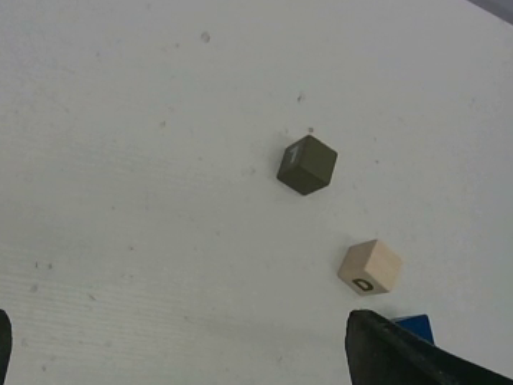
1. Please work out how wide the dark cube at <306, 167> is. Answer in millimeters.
41 mm
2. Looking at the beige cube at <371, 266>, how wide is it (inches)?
1.6 in
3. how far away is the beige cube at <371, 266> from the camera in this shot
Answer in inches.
16.3 in
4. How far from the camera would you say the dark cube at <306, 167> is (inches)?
15.9 in
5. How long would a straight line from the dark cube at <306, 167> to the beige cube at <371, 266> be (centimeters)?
8.8 cm
